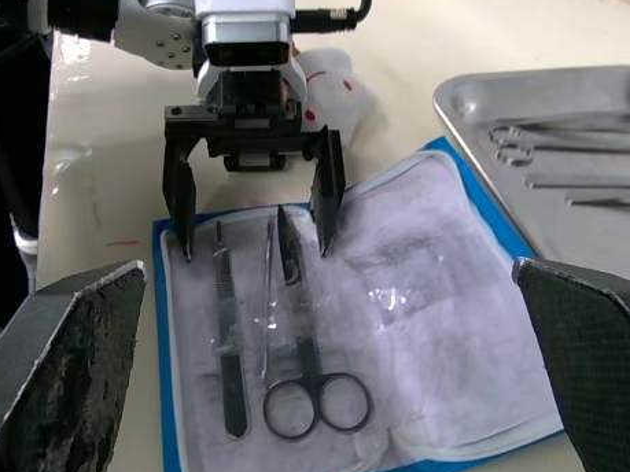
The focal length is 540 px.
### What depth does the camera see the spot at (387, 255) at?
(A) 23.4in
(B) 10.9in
B

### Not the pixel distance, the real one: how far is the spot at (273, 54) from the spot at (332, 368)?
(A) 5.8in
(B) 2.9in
A

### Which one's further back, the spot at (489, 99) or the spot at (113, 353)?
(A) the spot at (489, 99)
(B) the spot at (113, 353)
A

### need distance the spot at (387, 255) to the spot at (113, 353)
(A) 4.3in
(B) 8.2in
B

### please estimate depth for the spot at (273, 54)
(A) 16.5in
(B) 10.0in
B

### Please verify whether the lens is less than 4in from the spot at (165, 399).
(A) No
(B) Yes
A

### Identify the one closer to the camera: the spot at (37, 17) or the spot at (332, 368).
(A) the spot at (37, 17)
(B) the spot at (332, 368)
B

